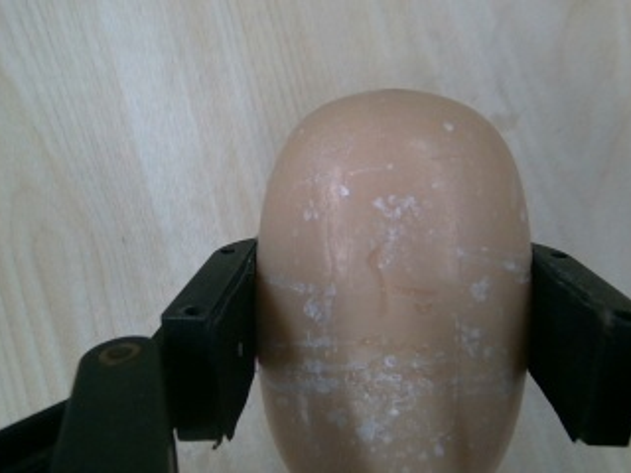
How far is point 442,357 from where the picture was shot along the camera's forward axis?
6.7 centimetres

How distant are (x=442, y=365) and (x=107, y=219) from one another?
0.110 meters

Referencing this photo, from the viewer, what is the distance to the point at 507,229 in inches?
2.86

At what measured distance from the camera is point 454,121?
0.073m

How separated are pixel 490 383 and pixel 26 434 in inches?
2.84

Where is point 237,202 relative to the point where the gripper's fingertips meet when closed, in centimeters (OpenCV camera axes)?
(-4.0, -1.7, 2.0)

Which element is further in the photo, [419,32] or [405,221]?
[419,32]

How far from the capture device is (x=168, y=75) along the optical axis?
5.21 inches

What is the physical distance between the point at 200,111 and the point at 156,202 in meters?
0.030

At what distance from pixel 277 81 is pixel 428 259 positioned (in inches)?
3.38

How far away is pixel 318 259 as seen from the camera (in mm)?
71

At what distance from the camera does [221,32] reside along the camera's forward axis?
131 millimetres

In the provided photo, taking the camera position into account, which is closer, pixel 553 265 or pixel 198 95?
pixel 553 265

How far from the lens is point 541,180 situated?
0.410ft

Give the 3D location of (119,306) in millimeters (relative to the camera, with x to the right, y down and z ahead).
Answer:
(-60, 21, 135)

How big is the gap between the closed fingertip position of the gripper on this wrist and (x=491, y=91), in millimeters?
64

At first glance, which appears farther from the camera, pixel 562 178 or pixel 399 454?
pixel 562 178

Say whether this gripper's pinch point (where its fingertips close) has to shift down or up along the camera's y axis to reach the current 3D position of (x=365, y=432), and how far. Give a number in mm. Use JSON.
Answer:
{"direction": "down", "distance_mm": 25}

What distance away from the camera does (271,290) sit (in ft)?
0.257

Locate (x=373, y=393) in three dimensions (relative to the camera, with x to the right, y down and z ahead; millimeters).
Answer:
(9, 25, 67)

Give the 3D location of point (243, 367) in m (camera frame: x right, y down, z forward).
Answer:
(-0.013, 0.024, 0.079)

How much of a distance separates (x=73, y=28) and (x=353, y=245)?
121mm

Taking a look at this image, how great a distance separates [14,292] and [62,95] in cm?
6.2

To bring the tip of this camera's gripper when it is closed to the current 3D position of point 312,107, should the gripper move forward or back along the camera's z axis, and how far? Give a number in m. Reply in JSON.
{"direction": "forward", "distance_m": 0.018}

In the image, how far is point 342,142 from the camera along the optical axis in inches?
2.84
